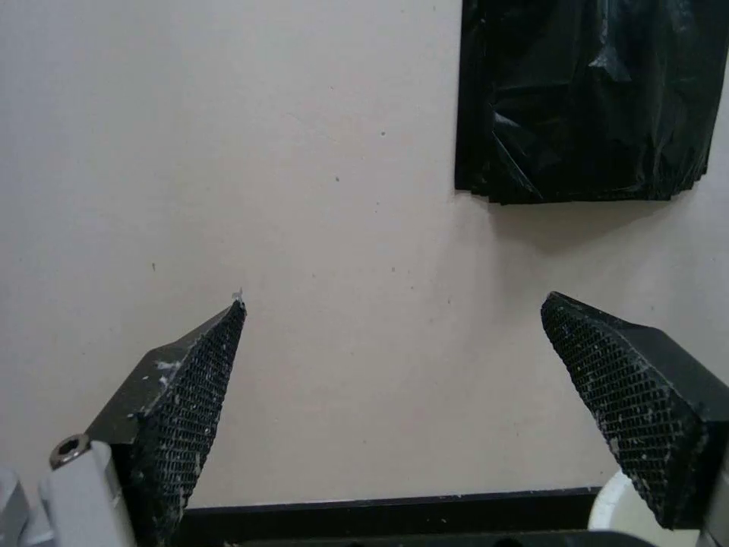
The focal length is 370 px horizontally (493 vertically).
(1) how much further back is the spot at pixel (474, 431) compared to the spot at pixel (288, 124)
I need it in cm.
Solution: 8.1 cm
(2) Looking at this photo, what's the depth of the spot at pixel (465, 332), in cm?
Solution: 52.0 cm
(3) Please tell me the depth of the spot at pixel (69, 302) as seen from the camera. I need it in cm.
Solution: 51.7 cm
